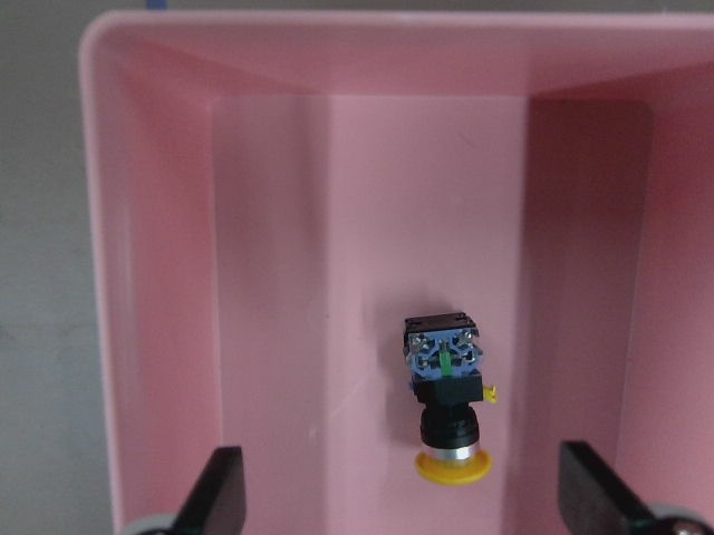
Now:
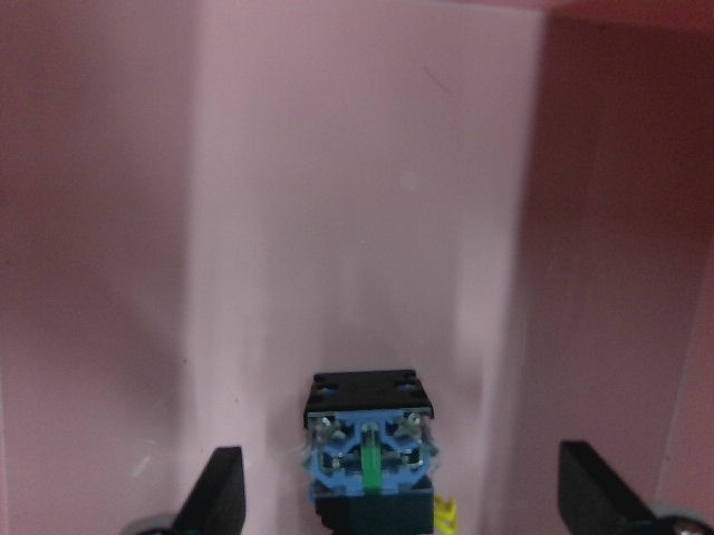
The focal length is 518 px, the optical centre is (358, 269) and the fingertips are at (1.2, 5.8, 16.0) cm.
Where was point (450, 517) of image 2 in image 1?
[492, 393]
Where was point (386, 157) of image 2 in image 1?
[441, 187]
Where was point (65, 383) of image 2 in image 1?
[258, 334]
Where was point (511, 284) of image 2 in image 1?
[520, 258]
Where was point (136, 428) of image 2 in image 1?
[300, 358]
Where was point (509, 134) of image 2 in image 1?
[512, 169]
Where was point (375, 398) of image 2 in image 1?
[445, 324]
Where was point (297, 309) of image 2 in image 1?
[393, 282]
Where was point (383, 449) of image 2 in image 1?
[451, 353]
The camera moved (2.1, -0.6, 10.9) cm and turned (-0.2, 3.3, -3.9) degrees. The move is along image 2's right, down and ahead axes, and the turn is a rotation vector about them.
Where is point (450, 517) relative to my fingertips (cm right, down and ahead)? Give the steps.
Match in image 1: (492, 393)
Lens distortion: small
Without the rotation = (492, 393) rotated by (0.2, -3.3, 3.9) degrees = (452, 397)
Disparity in y = 397 - 517 = -120 px
Pixels from centre = 397 - 269 = 128 px
Depth = (focal length × move down - pixels from centre × move ahead) / disparity = (518 × (-0.6) - 128 × 10.9) / (-120) = (-310.8 - 1395.2) / (-120) = -1706 / (-120) = 14.2 cm
Right of the camera = (x - centre x) × depth / focal length = (450 - 358) × 14.2 / 518 = 2.5 cm
Down from the camera = (y - centre y) × depth / focal length = (517 - 269) × 14.2 / 518 = 6.8 cm
From the fingertips = (right, down, depth) - fingertips = (2.5, 6.8, 14.2) - (1.2, 5.8, 16.0) = (1.3, 1.0, -1.8) cm
If I closed now, would that point be between the fingertips? yes
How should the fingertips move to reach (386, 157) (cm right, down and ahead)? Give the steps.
Match in image 1: (441, 187)
Lens distortion: small
Without the rotation = (441, 187) rotated by (0.2, -3.3, 3.9) degrees = (416, 191)
Disparity in y = 191 - 157 = 34 px
Pixels from centre = 191 - 269 = -78 px
Depth = (focal length × move down - pixels from centre × move ahead) / disparity = (518 × (-0.6) - (-78) × 10.9) / 34 = (-310.8 - (-850.2)) / 34 = 539.4 / 34 = 15.9 cm
Right of the camera = (x - centre x) × depth / focal length = (386 - 358) × 15.9 / 518 = 0.9 cm
Down from the camera = (y - centre y) × depth / focal length = (157 - 269) × 15.9 / 518 = -3.4 cm
From the fingertips = (right, down, depth) - fingertips = (0.9, -3.4, 15.9) - (1.2, 5.8, 16.0) = (-0.3, -9.2, -0.1) cm
If I closed now, would that point be between the fingertips? no
